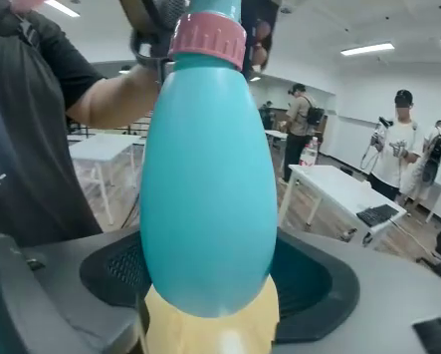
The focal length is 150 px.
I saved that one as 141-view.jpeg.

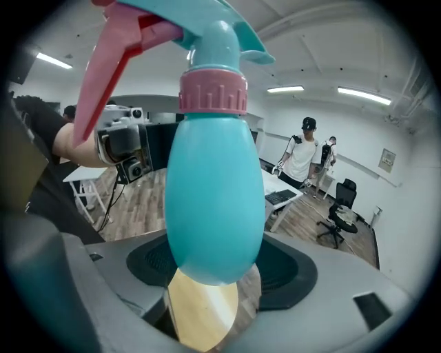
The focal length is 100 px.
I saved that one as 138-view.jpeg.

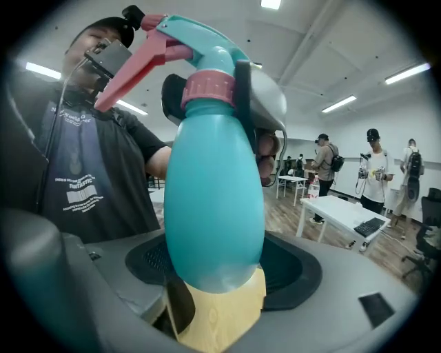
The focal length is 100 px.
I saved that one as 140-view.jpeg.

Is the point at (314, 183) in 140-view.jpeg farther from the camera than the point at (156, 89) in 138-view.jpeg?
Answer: No.
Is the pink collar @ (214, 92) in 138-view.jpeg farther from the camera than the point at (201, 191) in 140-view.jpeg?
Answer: No.
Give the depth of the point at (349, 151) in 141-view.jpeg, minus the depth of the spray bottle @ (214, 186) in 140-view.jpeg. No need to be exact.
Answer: 14ft.
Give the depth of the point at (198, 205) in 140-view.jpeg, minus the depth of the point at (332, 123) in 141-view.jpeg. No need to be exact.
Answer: -15ft.
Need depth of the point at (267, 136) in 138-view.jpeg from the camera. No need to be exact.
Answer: 17ft.
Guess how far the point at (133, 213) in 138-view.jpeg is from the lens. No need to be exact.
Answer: 5ft.
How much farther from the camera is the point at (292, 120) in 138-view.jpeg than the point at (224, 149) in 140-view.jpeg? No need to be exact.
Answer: 12ft.
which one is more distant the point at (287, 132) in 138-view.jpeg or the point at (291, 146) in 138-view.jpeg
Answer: The point at (287, 132) in 138-view.jpeg.
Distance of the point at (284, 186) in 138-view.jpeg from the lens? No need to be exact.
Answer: 4ft.
